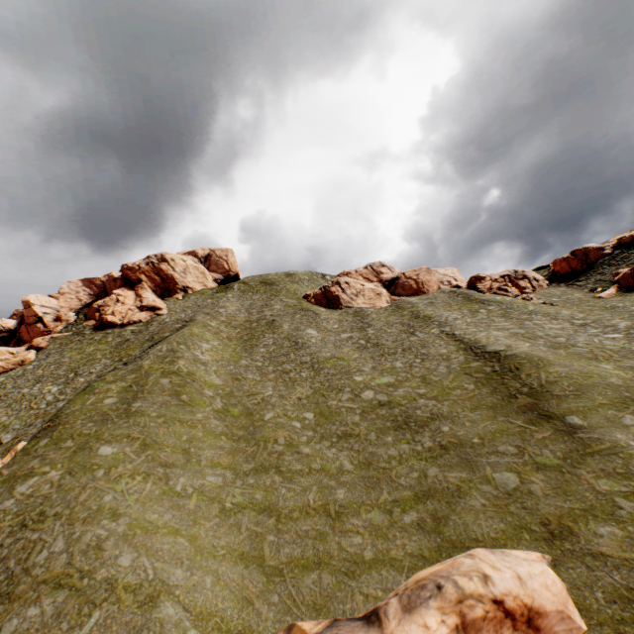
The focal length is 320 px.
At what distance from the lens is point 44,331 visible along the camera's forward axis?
60.2 m

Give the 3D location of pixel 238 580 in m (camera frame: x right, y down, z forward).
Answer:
(-3.42, 11.41, 13.75)

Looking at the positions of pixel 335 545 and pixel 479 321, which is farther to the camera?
pixel 479 321

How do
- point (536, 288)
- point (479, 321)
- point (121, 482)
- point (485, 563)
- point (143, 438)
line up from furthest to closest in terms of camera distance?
point (536, 288)
point (479, 321)
point (143, 438)
point (121, 482)
point (485, 563)

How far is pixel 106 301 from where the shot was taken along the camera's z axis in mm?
62406

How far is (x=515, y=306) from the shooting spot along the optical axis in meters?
42.3

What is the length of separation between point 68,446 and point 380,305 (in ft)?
145

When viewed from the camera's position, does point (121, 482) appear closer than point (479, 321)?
Yes

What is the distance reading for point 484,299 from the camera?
46.0m

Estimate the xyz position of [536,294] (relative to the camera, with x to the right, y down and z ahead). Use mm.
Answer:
(34631, -3518, 50031)

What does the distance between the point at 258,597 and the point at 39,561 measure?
9.57 m

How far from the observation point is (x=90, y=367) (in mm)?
46031

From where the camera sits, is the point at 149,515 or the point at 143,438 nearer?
the point at 149,515

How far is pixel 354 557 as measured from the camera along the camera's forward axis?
14.7m

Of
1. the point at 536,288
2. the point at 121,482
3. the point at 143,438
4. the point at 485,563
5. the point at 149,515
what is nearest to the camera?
the point at 485,563

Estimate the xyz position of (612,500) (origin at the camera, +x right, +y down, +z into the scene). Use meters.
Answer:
(13.22, 8.22, 14.17)

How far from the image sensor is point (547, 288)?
53.7 meters

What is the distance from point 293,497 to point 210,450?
7434mm

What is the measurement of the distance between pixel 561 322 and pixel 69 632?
45.4 m

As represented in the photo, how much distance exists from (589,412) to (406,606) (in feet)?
55.9

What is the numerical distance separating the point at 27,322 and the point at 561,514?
80.6 meters

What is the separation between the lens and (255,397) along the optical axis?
30531 mm

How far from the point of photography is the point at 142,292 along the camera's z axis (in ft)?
213
